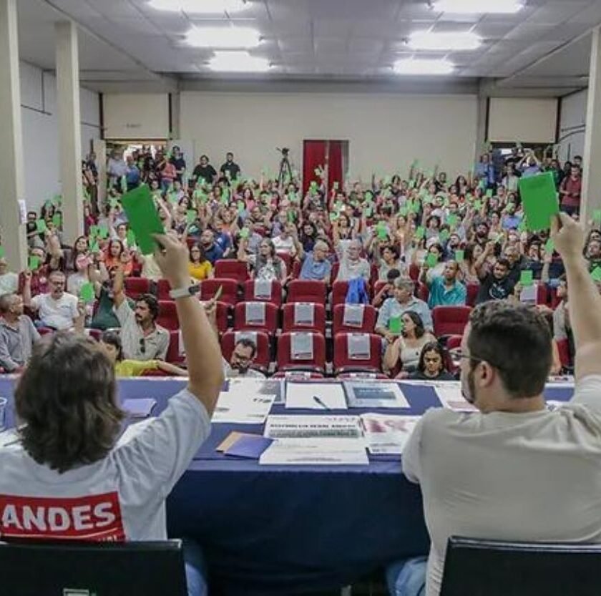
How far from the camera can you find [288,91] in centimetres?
1694

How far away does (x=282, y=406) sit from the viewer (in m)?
2.52

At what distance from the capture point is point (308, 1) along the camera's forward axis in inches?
331

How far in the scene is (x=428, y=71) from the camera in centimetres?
1449

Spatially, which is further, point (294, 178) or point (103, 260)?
point (294, 178)

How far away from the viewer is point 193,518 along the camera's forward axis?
2.05 meters

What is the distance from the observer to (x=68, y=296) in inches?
268

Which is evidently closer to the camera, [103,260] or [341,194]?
[103,260]

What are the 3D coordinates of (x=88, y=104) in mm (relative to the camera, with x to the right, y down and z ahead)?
(-4922, -4498, 16516)

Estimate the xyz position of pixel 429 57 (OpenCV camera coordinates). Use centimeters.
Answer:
(224, -418, 1237)

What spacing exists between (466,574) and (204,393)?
2.09ft

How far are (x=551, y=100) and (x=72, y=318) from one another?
1416 cm

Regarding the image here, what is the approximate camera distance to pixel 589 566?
132 cm

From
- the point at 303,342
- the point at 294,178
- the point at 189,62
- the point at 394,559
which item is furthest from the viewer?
the point at 294,178

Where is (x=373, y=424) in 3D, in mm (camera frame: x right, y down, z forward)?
(235, 406, 2283)

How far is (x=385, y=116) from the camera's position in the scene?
17.2 meters

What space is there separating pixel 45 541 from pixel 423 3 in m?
8.26

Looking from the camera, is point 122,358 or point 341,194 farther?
point 341,194

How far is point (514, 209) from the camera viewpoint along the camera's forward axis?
11.6m

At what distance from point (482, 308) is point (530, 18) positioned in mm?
8618

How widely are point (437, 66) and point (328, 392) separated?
39.4 ft

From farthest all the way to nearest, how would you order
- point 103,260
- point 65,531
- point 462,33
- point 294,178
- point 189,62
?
point 294,178
point 189,62
point 462,33
point 103,260
point 65,531

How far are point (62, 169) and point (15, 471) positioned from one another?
28.8 feet
